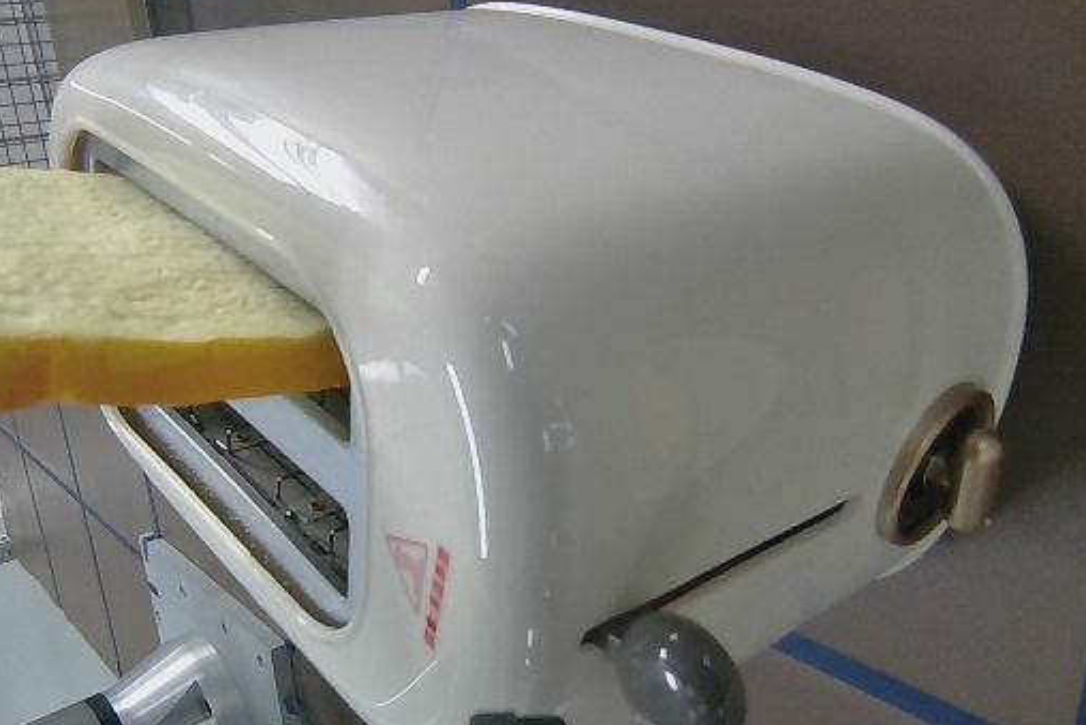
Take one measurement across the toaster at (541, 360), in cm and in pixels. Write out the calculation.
Real size ≈ 24.2 cm
Edges: (126, 448), (1023, 260)
Size in pixels = √((1023 − 126)² + (448 − 260)²) = 916 px
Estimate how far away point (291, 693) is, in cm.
72.1
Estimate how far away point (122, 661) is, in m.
1.174
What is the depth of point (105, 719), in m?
0.758
